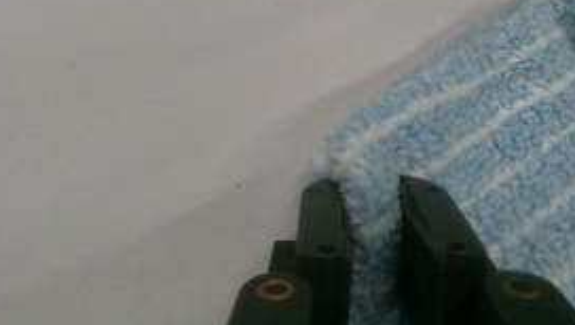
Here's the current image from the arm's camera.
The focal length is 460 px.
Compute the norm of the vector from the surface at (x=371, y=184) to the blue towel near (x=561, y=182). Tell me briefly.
It's about 62 millimetres.
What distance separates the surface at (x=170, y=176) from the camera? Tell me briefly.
Approximately 117 millimetres.
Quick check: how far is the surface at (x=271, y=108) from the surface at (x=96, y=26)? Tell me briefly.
They're about 53 millimetres apart.
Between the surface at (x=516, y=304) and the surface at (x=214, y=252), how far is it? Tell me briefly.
About 70 millimetres.
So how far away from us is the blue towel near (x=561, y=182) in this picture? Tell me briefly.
The depth is 117 millimetres.
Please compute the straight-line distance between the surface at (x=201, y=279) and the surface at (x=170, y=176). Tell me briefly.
approx 27 millimetres
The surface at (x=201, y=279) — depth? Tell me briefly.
I'd estimate 106 millimetres.
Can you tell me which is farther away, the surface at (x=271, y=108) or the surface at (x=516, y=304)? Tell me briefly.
The surface at (x=271, y=108) is the more distant one.
